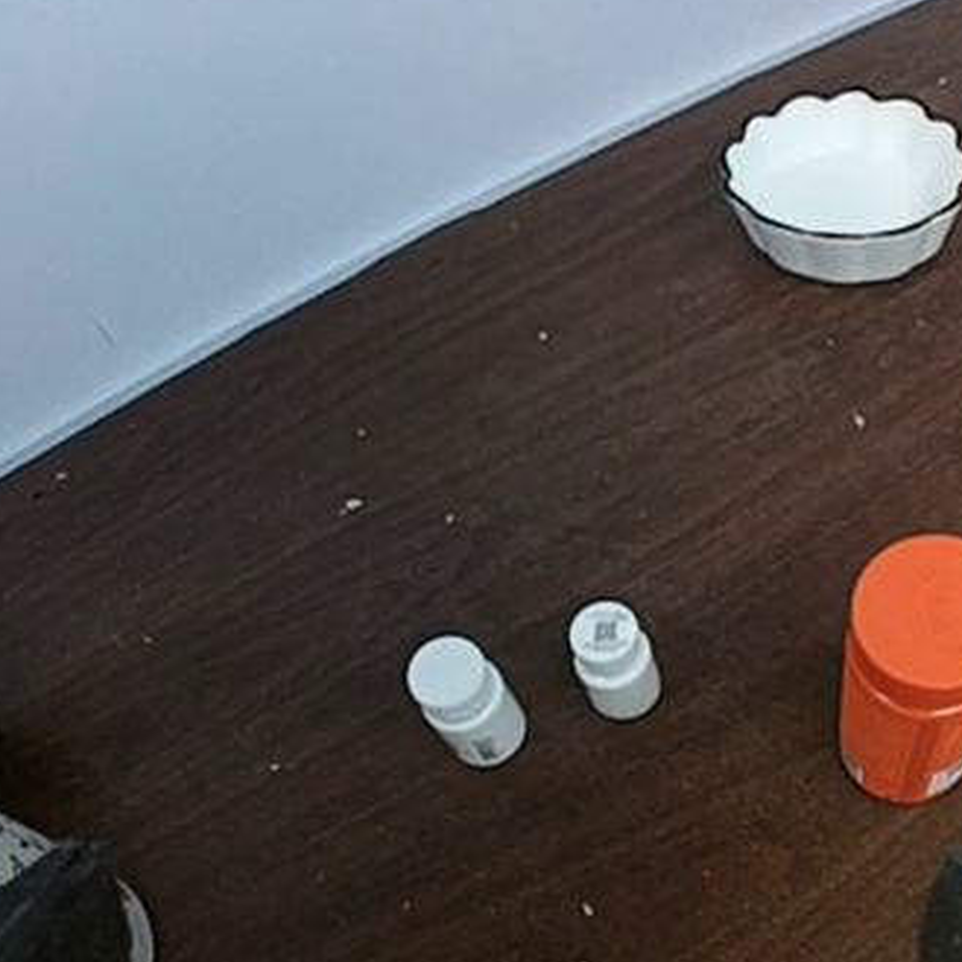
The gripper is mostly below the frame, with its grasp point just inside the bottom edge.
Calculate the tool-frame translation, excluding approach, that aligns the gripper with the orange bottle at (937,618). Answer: Right: 11.8 centimetres; down: 7.7 centimetres
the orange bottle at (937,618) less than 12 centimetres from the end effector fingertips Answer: No
